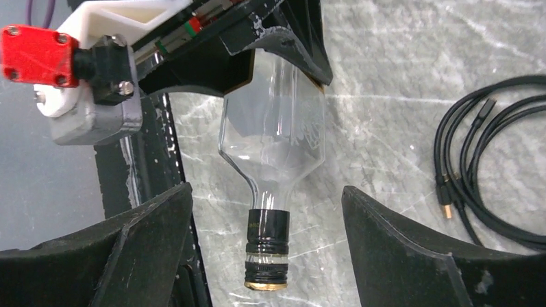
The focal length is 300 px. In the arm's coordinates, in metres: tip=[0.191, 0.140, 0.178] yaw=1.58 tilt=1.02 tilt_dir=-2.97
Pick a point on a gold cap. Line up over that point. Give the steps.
Gold cap: pixel (253, 286)
Spot straight below the gripper: (288, 193)
Gap right in the picture ~ -0.020 m
Gap up in the picture ~ -0.058 m
Picture right, in the arm's axes = (cos(yaw), sin(yaw)) = (cos(1.58), sin(1.58)) = (-0.009, 1.000)
Picture up, in the arm's axes = (-sin(yaw), cos(yaw)) = (-1.000, -0.009)
Move = gap right * picture right + gap up * picture up = -0.020 * (-0.009, 1.000) + (-0.058) * (-1.000, -0.009) = (0.058, -0.019) m
Goal = tip + move = (0.191, 0.140) + (0.058, -0.019) = (0.249, 0.121) m
Length of the move = sqrt(0.058**2 + (-0.019)**2) = 0.061 m
Lined up to begin with (within 0.02 m)? 0.061 >= 0.02, so no
